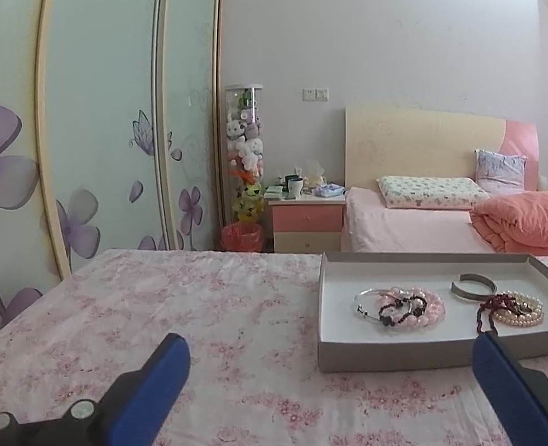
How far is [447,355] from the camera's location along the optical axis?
0.849ft

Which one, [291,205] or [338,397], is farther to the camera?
[291,205]

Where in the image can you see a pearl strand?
(522, 321)

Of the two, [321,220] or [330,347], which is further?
[321,220]

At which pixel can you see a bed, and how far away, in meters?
(445,224), 1.557 meters

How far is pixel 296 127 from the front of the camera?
2295 mm

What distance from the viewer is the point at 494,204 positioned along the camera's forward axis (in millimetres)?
1297

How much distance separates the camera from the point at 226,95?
217.3 centimetres

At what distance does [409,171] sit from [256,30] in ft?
4.784

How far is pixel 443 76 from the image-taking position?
2.034 m

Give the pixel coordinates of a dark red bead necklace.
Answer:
(487, 313)

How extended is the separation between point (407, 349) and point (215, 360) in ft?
0.591

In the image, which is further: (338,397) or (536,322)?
(536,322)

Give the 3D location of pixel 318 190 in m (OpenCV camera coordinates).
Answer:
(0.279, -0.208, 2.158)

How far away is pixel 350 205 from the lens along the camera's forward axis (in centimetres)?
196.4

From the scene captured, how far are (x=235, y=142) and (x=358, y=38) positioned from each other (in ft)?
3.614

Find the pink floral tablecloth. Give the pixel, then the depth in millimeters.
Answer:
[250, 436], 220 millimeters

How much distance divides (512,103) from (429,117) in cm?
71.9

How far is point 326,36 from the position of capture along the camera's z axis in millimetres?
2090

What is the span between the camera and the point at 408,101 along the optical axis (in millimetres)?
2129

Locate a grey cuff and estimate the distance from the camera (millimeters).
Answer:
[472, 286], 402 millimeters

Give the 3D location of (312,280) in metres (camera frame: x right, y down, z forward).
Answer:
(0.052, 0.079, 0.464)

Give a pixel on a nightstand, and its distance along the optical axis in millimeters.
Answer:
[306, 218], 2094 millimeters
